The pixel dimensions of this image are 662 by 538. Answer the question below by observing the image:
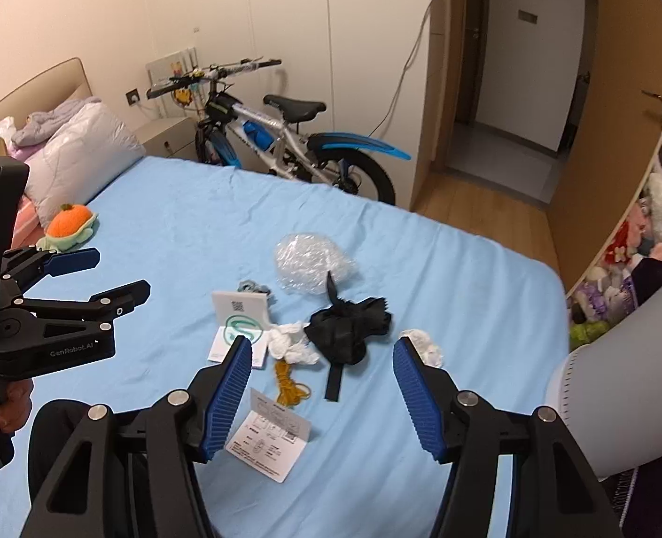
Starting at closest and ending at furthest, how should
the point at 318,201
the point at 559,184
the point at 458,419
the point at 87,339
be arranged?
the point at 458,419 < the point at 87,339 < the point at 318,201 < the point at 559,184

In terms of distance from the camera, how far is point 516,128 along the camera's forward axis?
2.109m

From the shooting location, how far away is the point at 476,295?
1.528 ft

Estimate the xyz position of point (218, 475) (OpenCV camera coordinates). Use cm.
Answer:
(-14.6, 27.3, 28.7)

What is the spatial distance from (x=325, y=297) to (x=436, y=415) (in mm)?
404

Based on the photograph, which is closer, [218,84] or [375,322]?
[375,322]

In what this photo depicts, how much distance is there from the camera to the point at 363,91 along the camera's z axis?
1.020 m

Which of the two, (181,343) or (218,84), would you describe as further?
(218,84)

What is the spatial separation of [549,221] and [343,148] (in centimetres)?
134.0

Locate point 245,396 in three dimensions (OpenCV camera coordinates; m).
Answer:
(-0.119, 0.180, 0.366)

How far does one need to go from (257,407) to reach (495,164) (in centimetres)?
222.8

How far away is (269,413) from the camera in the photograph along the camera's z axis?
33.1 cm

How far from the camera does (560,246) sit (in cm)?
115.0

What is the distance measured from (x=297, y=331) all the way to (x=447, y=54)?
1572mm

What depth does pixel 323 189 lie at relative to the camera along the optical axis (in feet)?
2.258

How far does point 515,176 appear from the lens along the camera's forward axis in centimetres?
173.2

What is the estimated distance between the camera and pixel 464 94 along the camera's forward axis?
2122 mm

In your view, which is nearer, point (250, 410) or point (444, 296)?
point (250, 410)

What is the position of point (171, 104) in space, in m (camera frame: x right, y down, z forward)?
(-0.976, -1.021, 1.372)

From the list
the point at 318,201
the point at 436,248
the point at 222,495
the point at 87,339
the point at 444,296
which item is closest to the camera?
the point at 87,339

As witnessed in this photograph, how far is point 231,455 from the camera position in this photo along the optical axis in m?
0.308

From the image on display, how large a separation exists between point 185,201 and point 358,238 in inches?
18.87

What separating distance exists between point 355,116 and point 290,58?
40.7 cm
